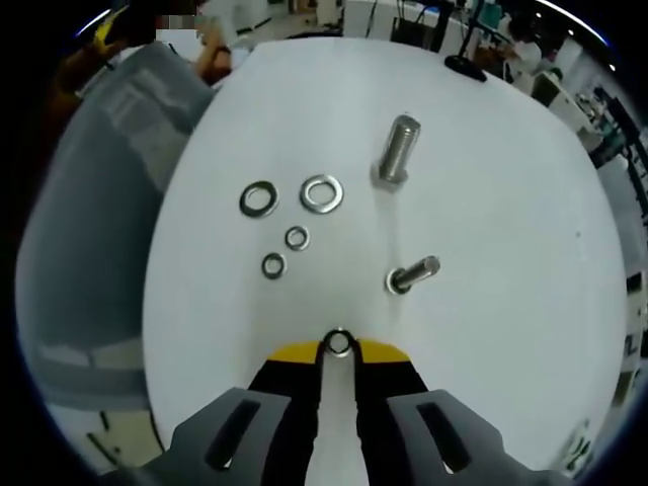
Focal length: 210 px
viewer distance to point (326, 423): 12 centimeters
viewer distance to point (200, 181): 18 centimeters
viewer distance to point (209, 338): 14 centimeters
